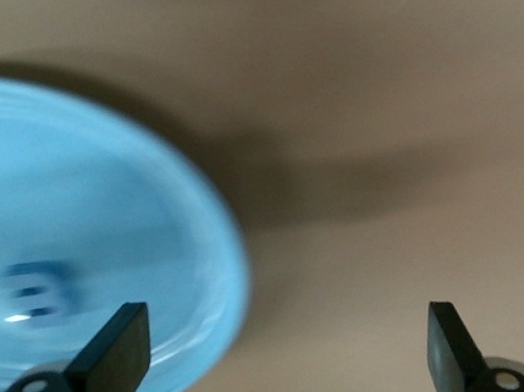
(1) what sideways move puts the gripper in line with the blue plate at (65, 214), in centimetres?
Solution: left 10.2 centimetres
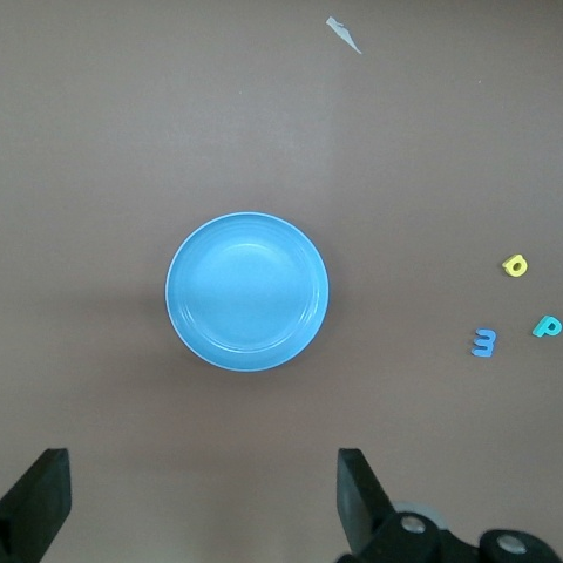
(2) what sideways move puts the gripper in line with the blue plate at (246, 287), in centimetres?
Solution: right 2.6 centimetres
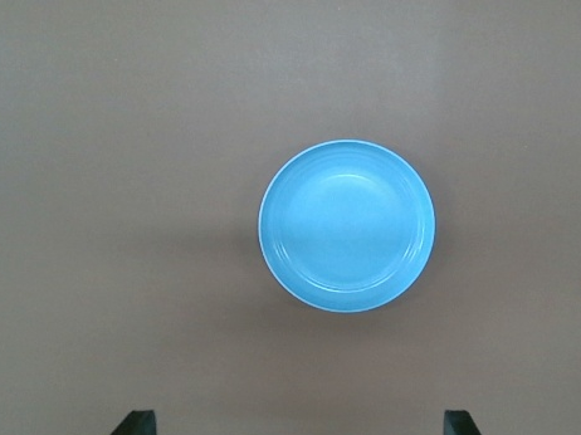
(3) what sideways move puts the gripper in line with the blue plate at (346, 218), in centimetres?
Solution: right 2.6 centimetres
